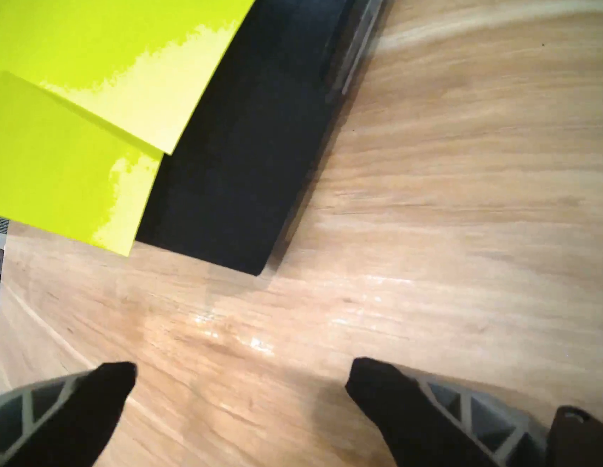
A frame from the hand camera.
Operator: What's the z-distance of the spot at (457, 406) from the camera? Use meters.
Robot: Roughly 0.077 m.
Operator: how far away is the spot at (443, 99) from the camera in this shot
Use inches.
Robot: The spot at (443, 99) sits about 4.8 in away.
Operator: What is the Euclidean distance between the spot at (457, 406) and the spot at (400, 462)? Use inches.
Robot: About 0.8 in, straight-line.
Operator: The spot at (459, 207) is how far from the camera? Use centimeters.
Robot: I'd estimate 11.1 cm.
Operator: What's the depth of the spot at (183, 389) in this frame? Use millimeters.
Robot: Maybe 173 mm.
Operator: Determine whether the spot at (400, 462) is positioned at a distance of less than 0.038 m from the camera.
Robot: No.
